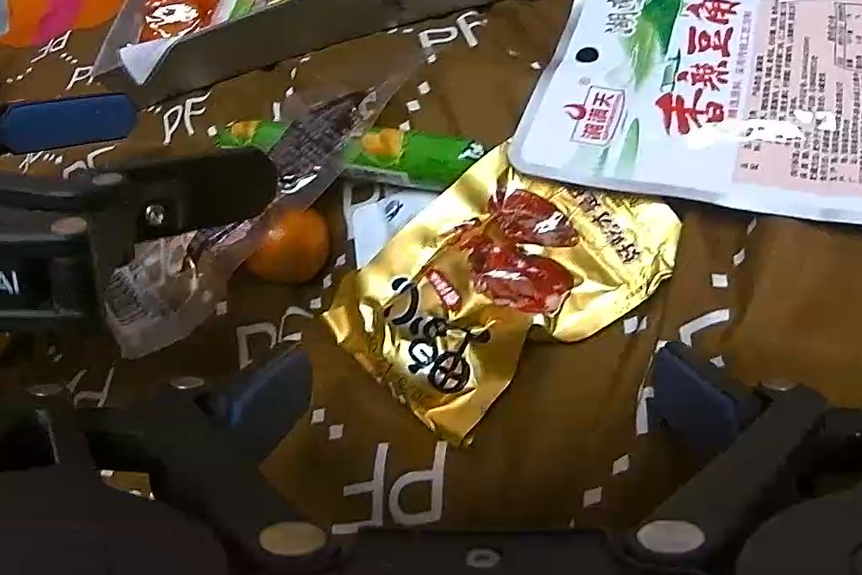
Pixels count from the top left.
If the small orange at <291, 246> gets towed away from the middle of the image, which side goes last, right or left?
right
If you walked around to the far side and faced the camera, would the small orange at <291, 246> be on your right or left relative to the tofu pouch?
right
Numbering the items starting from the image's right edge, which gets number 1, the foil pack or the tofu pouch?
the tofu pouch
